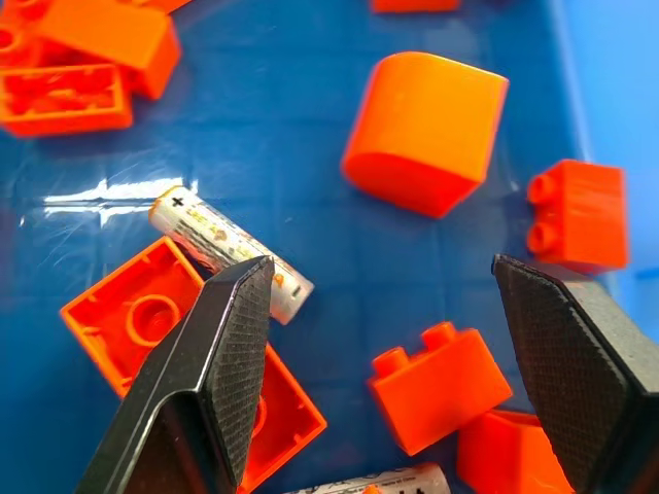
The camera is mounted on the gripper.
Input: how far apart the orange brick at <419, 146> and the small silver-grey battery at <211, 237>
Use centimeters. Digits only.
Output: 6.0
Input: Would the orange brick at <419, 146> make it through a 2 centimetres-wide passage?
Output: no
